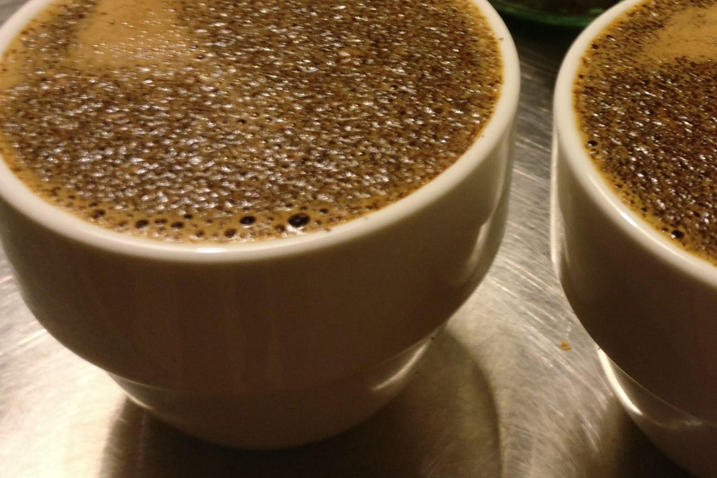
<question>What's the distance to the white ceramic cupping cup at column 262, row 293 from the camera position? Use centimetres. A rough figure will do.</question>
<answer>25 cm</answer>
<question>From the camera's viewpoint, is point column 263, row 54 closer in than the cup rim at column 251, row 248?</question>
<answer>No</answer>
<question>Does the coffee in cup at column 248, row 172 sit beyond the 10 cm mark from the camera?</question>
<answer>Yes</answer>
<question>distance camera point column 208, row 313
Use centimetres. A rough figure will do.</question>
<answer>25 cm</answer>
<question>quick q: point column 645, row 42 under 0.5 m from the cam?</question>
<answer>Yes</answer>
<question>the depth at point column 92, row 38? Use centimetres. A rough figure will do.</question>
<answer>30 cm</answer>
